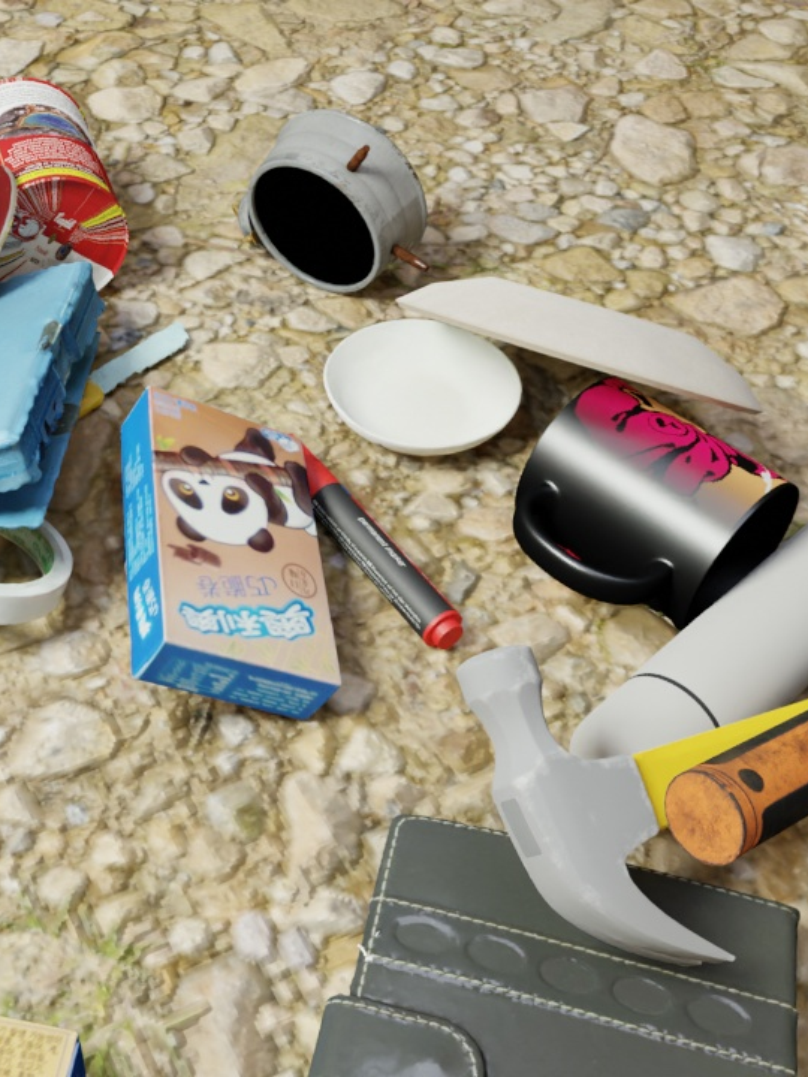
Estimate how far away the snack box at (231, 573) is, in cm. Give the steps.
Opposite edges: (218, 409), (235, 704)
True size ≈ 13.5 cm
Size in the image = √((235 − 218)² + (704 − 409)²) = 295 px
Focal length ≈ 1370 px
Depth = focal length × true size ÷ size in the image = 1370 × 13.5 ÷ 295 = 62.7 cm
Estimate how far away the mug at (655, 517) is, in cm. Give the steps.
Opposite edges: (538, 439), (755, 568)
True size ≈ 11.6 cm
Size in the image = √((755 − 538)² + (568 − 439)²) = 252 px
Depth = focal length × true size ÷ size in the image = 1370 × 11.6 ÷ 252 = 63.1 cm
